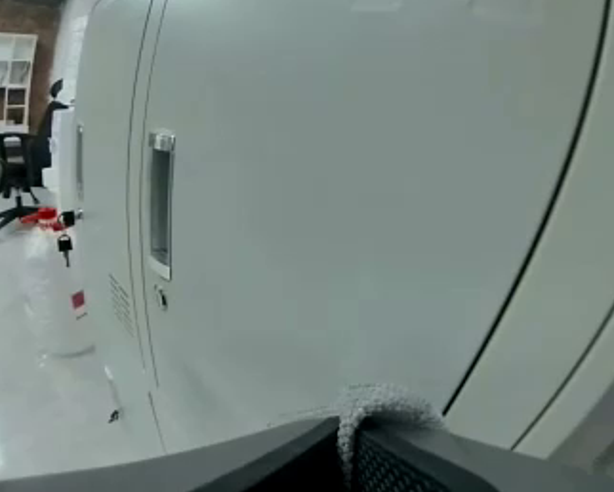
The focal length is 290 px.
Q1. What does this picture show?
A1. It shows a close, wide-angle view of a light-coloured metal cabinet, with a gripper holding grey fuzzy fabric in front of it.

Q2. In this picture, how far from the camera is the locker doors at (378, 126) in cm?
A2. 10 centimeters.

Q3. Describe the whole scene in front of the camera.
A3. A pale metal cabinet with recessed handles fills most of the view, and a piece of grey fuzzy fabric is held at the bottom by the dark gripper. On the left there is a white floor, a clear plastic container with a red top, keys hanging from a lock and a black office chair. White shelving stands against a brown wall in the far background.

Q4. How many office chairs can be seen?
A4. There is one office chair.

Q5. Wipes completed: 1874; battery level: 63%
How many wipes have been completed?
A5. 1874 wipes have been completed.

